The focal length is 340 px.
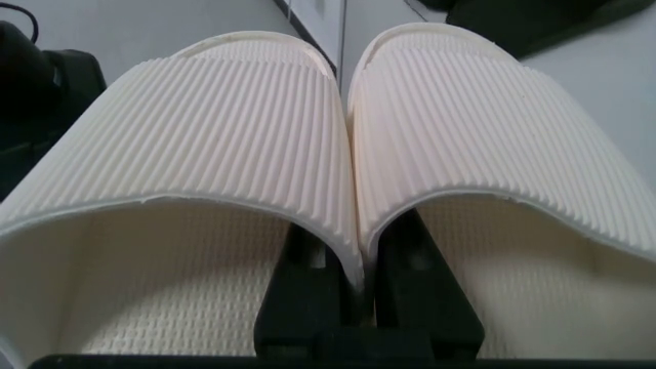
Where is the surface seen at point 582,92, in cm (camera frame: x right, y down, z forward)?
(20.5, -7.2, 26.9)

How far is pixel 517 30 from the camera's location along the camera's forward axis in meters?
0.294

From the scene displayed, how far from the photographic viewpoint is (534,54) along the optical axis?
0.289 metres

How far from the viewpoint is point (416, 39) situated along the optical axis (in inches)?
6.61

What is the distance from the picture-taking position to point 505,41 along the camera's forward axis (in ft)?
0.966

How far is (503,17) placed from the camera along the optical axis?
29.7 centimetres

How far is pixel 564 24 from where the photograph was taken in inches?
11.66

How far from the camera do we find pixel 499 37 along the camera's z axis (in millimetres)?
295

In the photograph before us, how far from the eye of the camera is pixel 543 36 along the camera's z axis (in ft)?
0.961

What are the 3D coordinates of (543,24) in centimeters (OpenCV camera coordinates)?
(19.0, -14.0, 29.5)

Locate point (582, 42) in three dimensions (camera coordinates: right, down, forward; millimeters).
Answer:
(222, -122, 291)

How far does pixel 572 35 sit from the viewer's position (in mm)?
294
